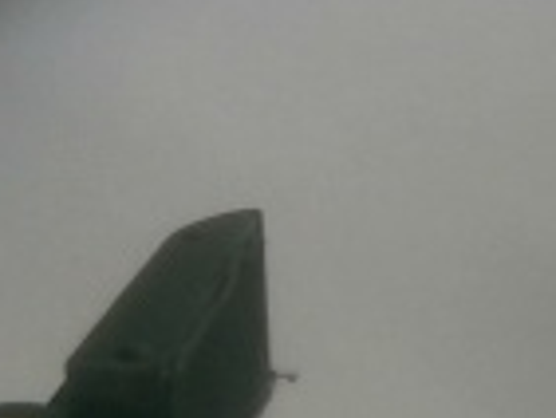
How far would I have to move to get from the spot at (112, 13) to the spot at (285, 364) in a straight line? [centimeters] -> 15.7 cm
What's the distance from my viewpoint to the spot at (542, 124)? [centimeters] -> 22.2 cm
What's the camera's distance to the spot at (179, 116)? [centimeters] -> 27.6 cm
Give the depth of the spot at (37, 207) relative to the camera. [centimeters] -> 27.8 cm
